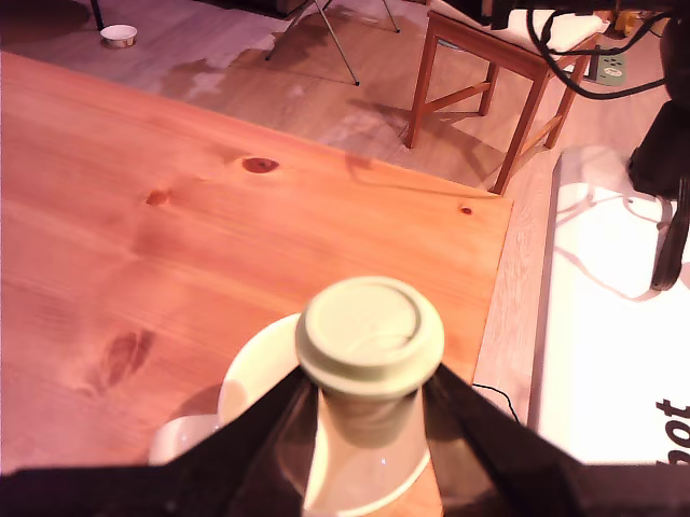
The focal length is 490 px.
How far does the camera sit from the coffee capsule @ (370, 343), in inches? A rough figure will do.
4
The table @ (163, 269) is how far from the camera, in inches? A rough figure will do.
13
